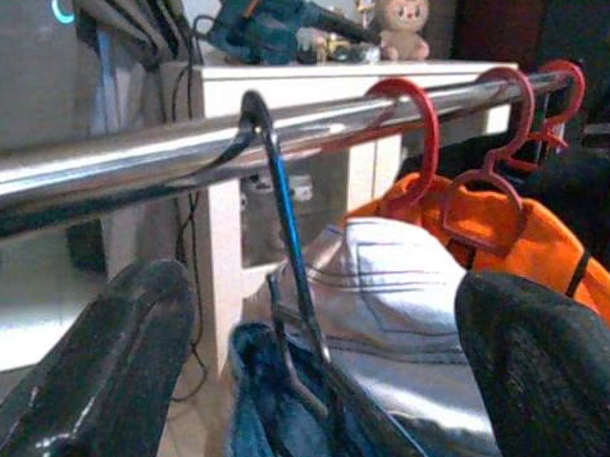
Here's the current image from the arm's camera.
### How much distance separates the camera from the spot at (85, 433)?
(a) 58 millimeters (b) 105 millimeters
(a) 58 millimeters

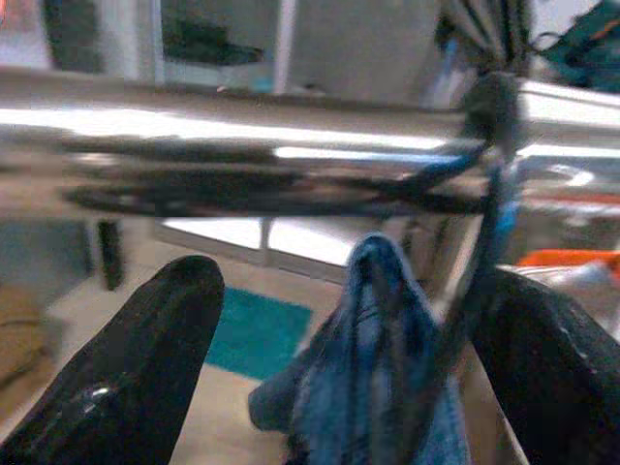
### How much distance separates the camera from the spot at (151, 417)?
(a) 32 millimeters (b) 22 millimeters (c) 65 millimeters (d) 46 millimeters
(c) 65 millimeters

